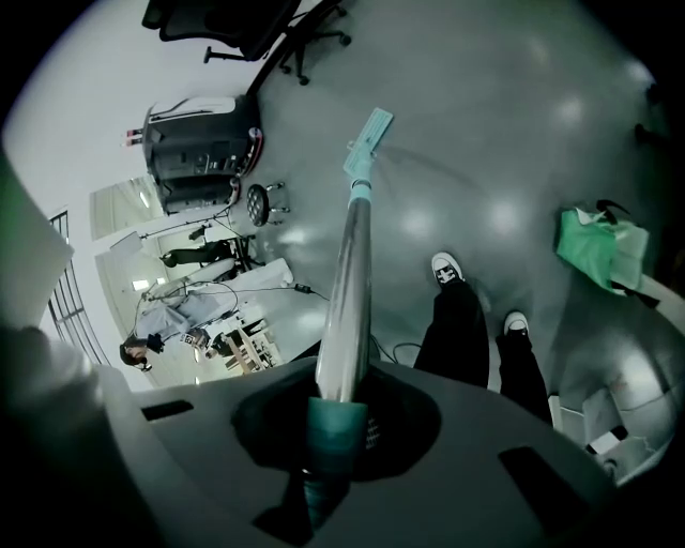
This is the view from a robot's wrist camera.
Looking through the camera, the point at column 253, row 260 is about 1.950 m away.
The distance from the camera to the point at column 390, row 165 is 0.658 m.
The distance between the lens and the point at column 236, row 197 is 1.823 m.
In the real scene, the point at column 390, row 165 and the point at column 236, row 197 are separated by 2.099 m, point to point.
